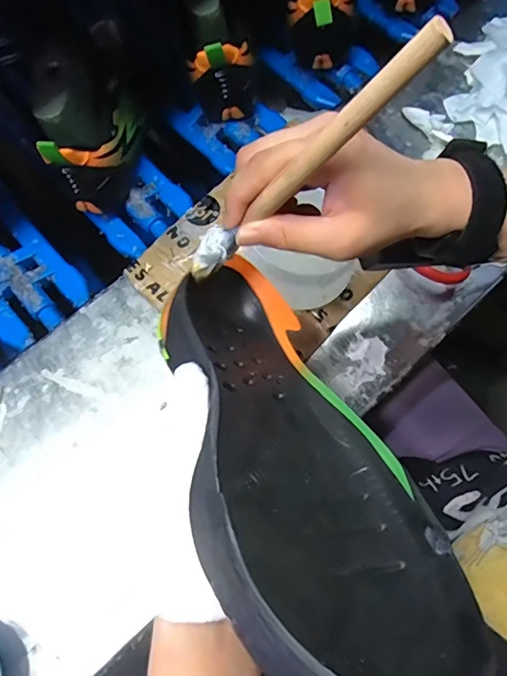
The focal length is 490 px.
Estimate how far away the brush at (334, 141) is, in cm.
23.1
